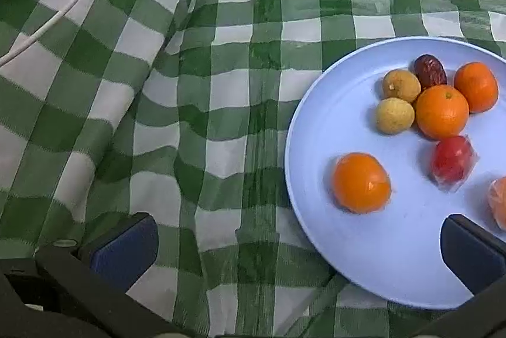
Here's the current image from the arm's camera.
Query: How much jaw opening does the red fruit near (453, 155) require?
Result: 1.2 inches
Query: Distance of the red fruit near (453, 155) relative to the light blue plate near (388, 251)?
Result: 2.9 inches
